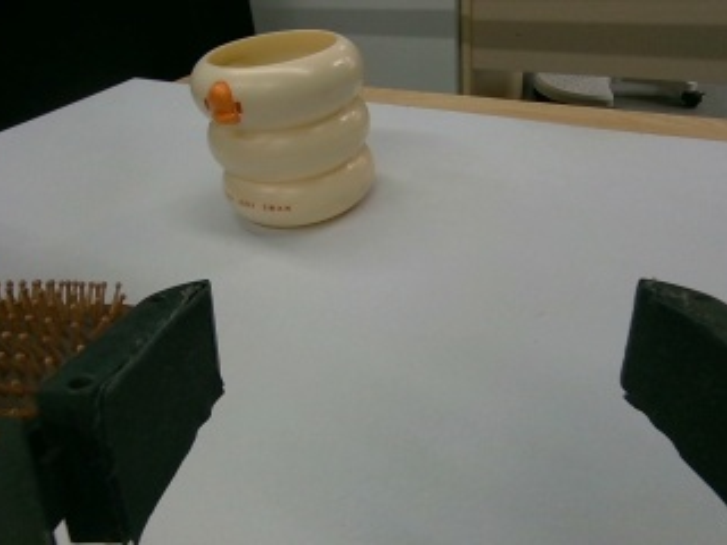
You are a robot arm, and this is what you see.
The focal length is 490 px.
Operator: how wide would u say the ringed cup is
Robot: 9.7 cm
